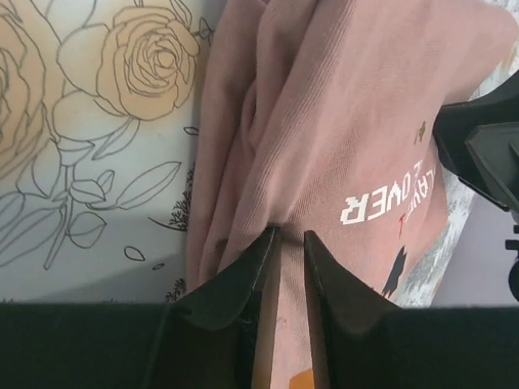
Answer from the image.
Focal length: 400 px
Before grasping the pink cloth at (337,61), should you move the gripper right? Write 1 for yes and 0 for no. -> 1
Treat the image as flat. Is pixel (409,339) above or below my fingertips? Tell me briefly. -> In the image, pixel (409,339) is below the fingertips.
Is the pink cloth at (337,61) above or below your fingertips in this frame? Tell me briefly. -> The pink cloth at (337,61) appears above the fingertips in the frame.
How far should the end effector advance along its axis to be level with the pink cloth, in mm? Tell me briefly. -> Around 11 millimetres to go.
